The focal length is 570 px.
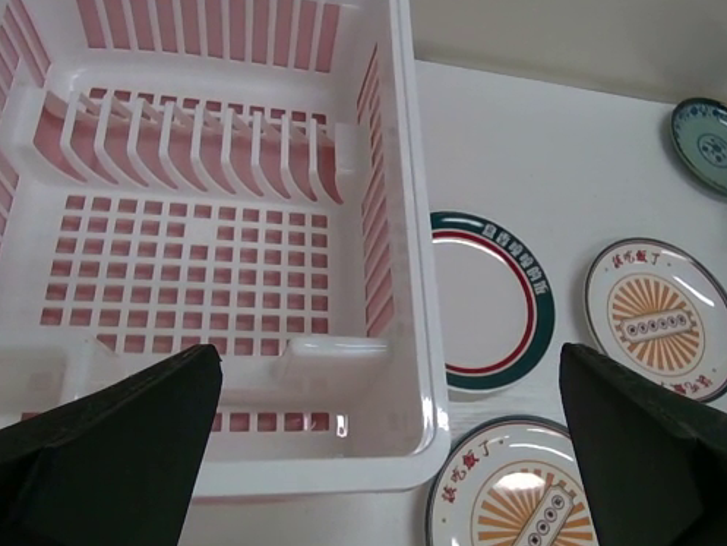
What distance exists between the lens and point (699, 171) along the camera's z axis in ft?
2.15

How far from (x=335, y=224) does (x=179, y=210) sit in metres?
0.13

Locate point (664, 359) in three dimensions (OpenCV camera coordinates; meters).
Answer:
(0.293, 0.084, 0.532)

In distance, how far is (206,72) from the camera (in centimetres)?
56.0

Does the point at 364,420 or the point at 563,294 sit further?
the point at 563,294

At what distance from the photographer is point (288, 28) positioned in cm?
52.8

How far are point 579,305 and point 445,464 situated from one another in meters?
0.22

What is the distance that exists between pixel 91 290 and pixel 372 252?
8.49 inches

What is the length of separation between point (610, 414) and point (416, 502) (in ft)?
1.18

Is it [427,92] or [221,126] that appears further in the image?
[427,92]

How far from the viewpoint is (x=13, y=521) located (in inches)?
2.99

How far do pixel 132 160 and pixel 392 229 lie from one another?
223mm

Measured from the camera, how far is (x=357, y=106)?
551mm

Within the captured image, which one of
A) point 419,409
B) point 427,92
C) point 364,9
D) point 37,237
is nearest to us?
point 419,409

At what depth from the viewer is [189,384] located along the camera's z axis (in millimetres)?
135

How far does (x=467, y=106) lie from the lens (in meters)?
0.64

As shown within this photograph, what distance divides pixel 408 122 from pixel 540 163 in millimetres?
268

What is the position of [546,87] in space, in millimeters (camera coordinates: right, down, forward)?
(221, -224, 681)

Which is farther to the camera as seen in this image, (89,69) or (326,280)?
(89,69)

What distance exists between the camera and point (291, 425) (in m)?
0.44

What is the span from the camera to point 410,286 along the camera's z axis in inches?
13.91

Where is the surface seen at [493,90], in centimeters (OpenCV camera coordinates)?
(15.2, -21.2, 66.1)

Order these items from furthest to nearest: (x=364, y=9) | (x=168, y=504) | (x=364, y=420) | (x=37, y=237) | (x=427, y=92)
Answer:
(x=427, y=92) > (x=364, y=9) > (x=37, y=237) > (x=364, y=420) > (x=168, y=504)
